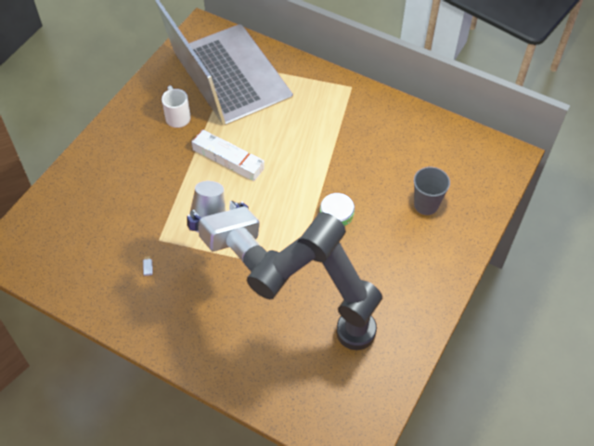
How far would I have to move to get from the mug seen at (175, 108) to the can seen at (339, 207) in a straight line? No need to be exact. 0.5 metres
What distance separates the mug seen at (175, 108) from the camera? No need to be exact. 2.2 metres
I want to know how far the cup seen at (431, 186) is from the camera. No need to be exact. 2.1 metres
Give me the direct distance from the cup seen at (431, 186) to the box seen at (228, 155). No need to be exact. 0.5 metres
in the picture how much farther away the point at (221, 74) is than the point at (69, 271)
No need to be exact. 0.3 metres
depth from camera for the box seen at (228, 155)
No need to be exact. 2.2 metres
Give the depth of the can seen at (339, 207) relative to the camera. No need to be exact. 2.1 metres
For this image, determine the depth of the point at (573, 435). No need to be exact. 2.5 metres
